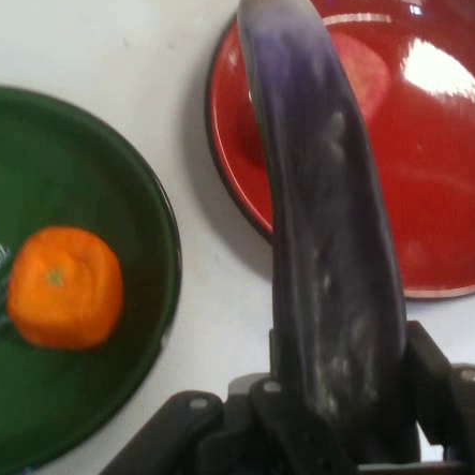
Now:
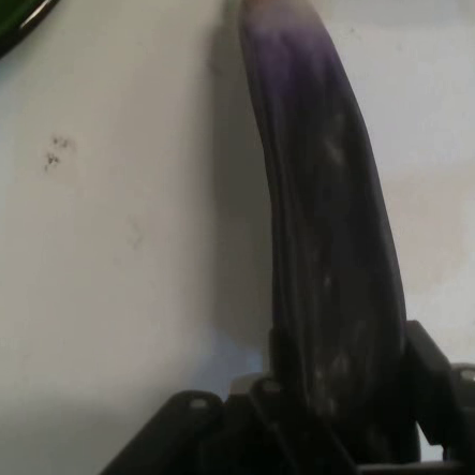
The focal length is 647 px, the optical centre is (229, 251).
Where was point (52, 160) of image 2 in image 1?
out of view
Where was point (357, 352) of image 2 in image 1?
moved
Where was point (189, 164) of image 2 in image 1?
out of view
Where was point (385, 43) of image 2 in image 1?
hidden
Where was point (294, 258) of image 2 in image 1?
moved
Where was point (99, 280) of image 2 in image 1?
out of view
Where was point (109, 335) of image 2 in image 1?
out of view
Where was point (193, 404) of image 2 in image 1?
on the gripper
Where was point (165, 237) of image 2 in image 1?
out of view
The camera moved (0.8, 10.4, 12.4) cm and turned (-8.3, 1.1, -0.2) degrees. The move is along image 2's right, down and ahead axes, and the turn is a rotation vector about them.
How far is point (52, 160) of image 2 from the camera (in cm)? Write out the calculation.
In image 1: out of view, so can't triangulate
Estimated depth ≈ 23.6 cm
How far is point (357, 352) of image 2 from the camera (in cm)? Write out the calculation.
In image 1: it moved, so can't triangulate
Estimated depth ≈ 16.2 cm
